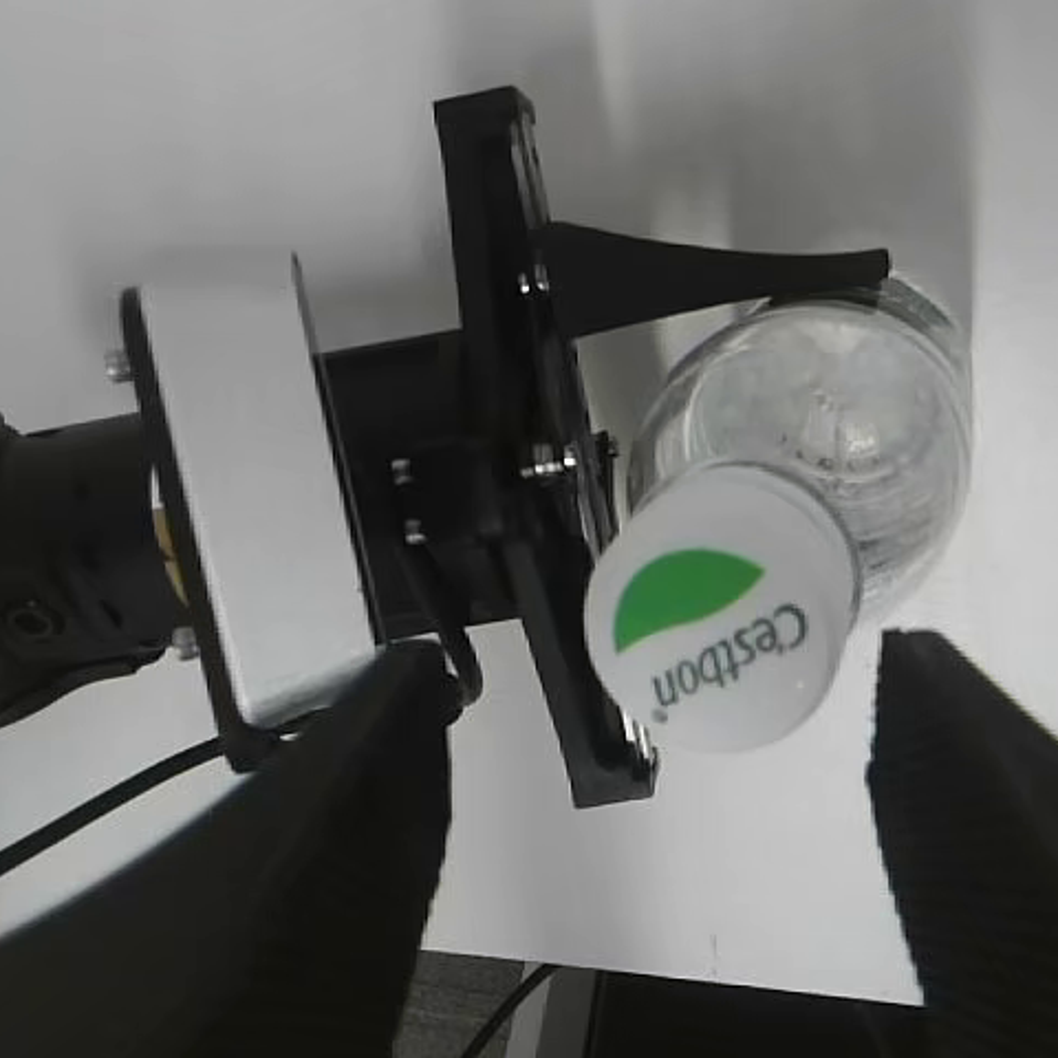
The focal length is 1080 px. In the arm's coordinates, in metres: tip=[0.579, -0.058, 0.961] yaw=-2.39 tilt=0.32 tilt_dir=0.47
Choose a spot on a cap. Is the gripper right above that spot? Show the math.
Cap: at (721, 613)
Spot straight below the gripper: (662, 716)
Gap right in the picture ~ 0.006 m
Gap up in the picture ~ 0.014 m
Picture right, in the arm's axes = (cos(yaw), sin(yaw)) = (cos(-2.39), sin(-2.39)) = (-0.731, -0.683)
Picture up, in the arm's axes = (-sin(yaw), cos(yaw)) = (0.683, -0.731)
Move = gap right * picture right + gap up * picture up = 0.006 * (-0.731, -0.683) + 0.014 * (0.683, -0.731) = (0.005, -0.014) m
Goal = tip + move = (0.579, -0.058) + (0.005, -0.014) = (0.584, -0.072) m
Length of the move = sqrt(0.005**2 + (-0.014)**2) = 0.015 m
Lined up (within 0.02 m)? 0.015 < 0.02, so yes
